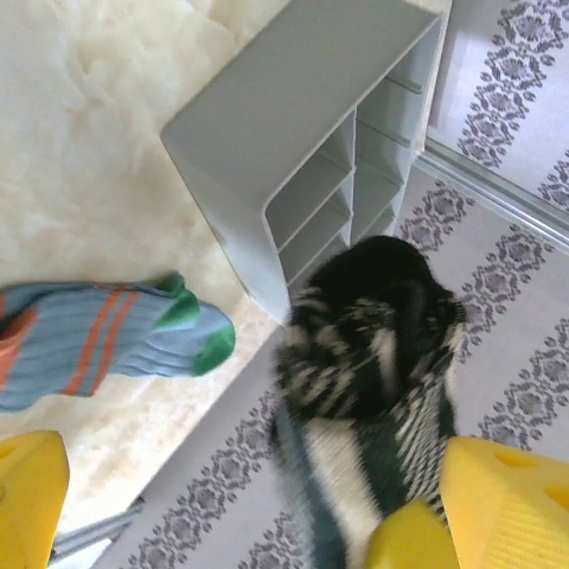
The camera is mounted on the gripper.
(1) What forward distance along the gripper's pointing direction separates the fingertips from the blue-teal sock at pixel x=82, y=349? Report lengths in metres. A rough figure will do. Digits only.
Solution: 0.19
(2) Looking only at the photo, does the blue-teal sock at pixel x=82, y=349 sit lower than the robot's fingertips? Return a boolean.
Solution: false
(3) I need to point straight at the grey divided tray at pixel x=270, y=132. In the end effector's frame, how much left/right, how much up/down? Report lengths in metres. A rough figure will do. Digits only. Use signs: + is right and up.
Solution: [0.01, 0.04]
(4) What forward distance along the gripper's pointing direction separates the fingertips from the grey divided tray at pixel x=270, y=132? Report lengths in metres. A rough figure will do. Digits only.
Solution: 0.18
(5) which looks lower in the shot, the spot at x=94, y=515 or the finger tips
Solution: the spot at x=94, y=515
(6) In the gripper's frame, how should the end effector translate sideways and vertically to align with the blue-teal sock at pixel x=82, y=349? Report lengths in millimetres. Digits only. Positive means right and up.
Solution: [-115, -102]
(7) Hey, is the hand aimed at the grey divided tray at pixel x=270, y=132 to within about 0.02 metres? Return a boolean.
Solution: false
